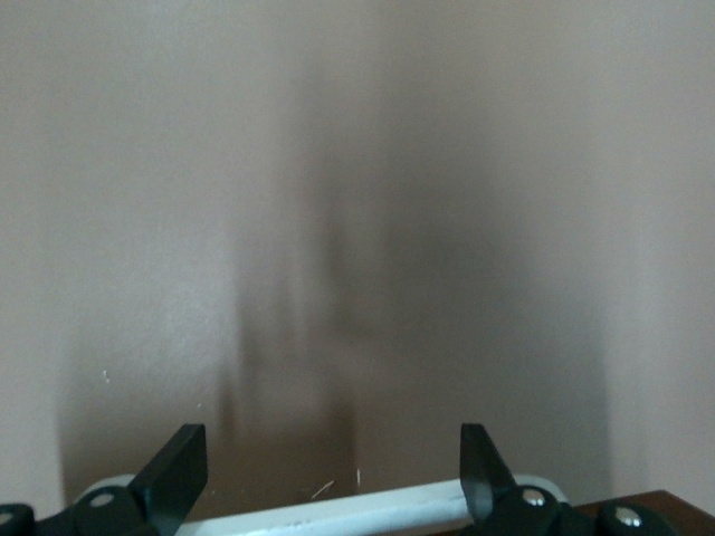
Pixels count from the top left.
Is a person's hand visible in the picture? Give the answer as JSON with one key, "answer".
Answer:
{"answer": "no"}
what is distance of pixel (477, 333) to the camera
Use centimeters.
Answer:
29.5
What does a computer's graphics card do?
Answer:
It produces the images that are shown on the screen.
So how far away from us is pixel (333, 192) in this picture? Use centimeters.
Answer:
27.8
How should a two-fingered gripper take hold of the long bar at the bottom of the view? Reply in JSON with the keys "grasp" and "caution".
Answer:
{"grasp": "Put one finger on each side of the bar and close across its narrow width.", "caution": "Close gently and avoid scraping the surface behind it."}
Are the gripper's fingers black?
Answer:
Yes, they're black.
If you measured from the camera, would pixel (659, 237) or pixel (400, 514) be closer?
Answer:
pixel (400, 514)
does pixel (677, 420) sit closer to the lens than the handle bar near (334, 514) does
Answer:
no
